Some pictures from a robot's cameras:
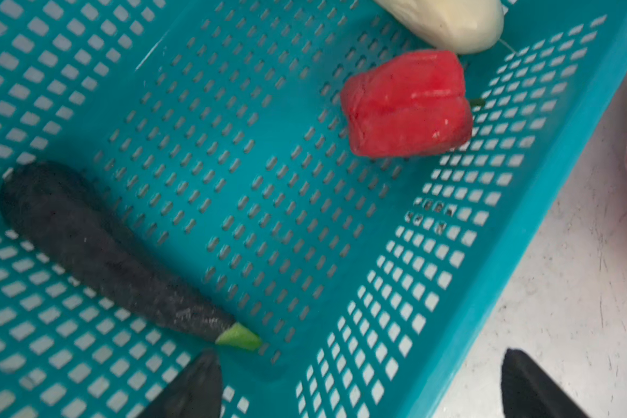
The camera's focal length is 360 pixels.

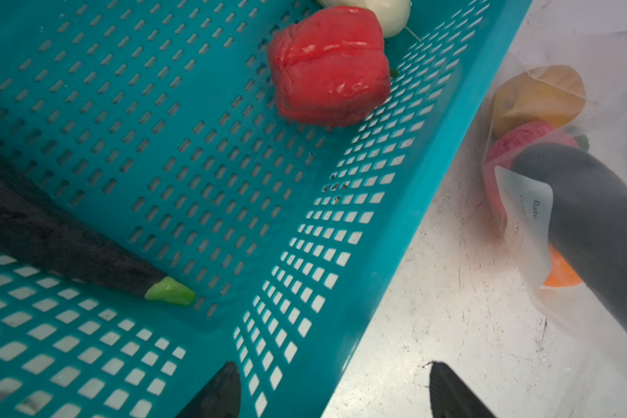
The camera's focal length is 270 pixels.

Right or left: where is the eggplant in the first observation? left
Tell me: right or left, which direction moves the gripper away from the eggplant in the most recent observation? right
